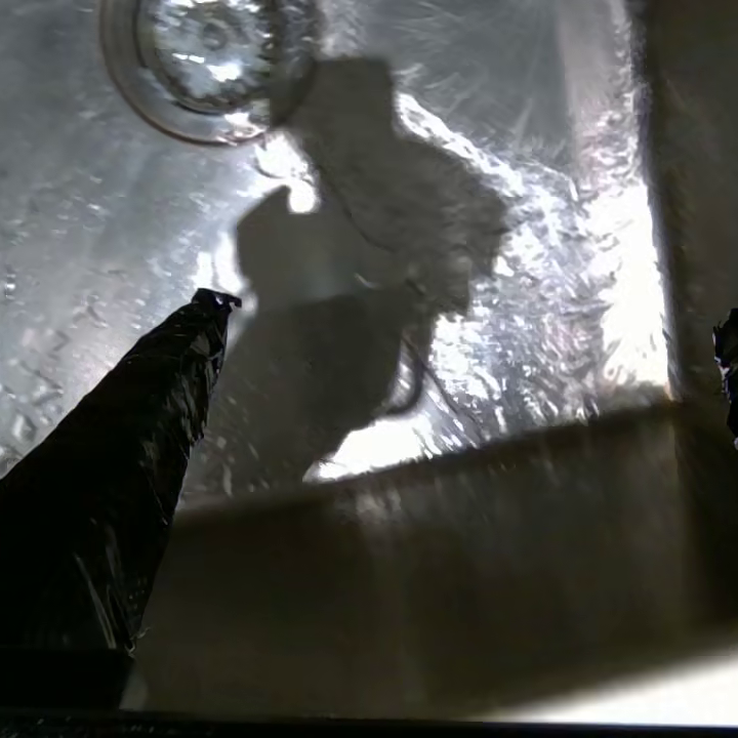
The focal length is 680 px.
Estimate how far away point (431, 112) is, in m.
0.37
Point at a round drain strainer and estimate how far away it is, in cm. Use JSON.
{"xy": [207, 57], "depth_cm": 34.9}
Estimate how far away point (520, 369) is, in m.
0.40
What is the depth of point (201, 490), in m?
0.40
